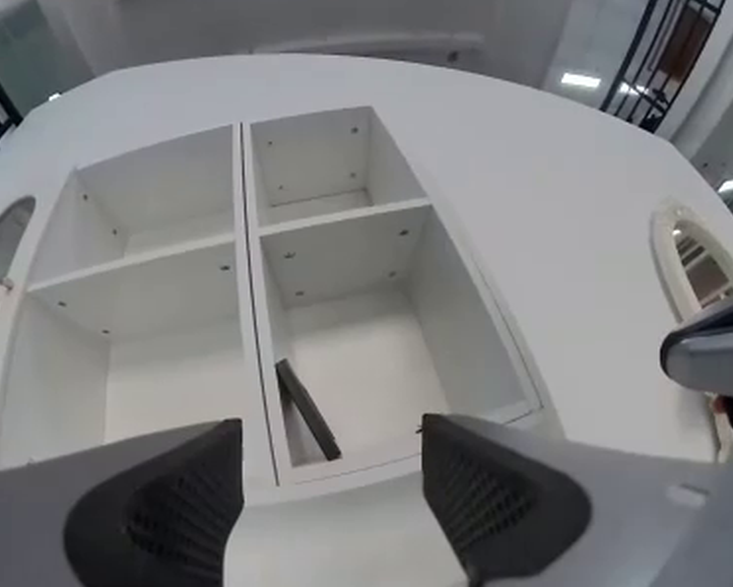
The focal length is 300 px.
<question>depth from camera for the point at [253, 521]
[centimeters] Round it.</question>
<answer>40 centimetres.</answer>
<question>At what distance from the camera does the point at [268, 442] appear? [centimeters] Round it.</question>
<answer>26 centimetres.</answer>
<question>How far from the camera would you say the point at [495, 197] is? [centimeters] Round it.</question>
<answer>79 centimetres.</answer>
<question>camera distance: the point at [75, 215] less than the point at [531, 148]? Write 1 for yes and 0 for no.</question>
<answer>1</answer>
<question>Give me the range from the camera to the point at [572, 85]. [centimeters] Round it.</question>
<answer>349 centimetres.</answer>
<question>What is the depth value of the point at [483, 300]? [centimeters] Round it.</question>
<answer>35 centimetres.</answer>
